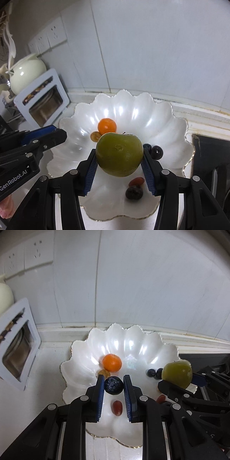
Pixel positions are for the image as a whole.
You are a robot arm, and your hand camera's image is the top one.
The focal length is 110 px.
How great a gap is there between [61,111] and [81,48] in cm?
24.7

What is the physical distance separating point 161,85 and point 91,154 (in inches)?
9.18

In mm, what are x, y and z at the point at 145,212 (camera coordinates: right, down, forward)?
(37, 123, 93)

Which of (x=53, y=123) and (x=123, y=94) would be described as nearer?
(x=123, y=94)

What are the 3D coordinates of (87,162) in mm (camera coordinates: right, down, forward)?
(-25, 43, 89)

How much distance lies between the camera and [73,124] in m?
0.257

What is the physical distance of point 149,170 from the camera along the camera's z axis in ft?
0.256

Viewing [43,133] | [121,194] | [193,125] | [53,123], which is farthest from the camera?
[53,123]

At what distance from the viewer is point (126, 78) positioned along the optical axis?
282 mm

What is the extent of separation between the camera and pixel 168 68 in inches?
8.32

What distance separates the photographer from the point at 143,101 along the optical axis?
0.267m

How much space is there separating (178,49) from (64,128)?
12.31 inches

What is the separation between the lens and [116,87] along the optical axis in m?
0.315

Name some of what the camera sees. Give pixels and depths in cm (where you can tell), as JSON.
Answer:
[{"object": "white scalloped bowl", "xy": [167, 120], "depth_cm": 22.2}, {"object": "green apple", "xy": [119, 155], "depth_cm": 8.9}, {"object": "cream teapot", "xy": [27, 72]}, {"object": "jar", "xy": [43, 101], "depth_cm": 31.1}]

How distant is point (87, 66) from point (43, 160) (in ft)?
1.007

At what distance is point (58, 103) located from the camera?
0.377m

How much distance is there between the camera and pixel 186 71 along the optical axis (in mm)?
193

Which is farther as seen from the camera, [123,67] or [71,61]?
[71,61]
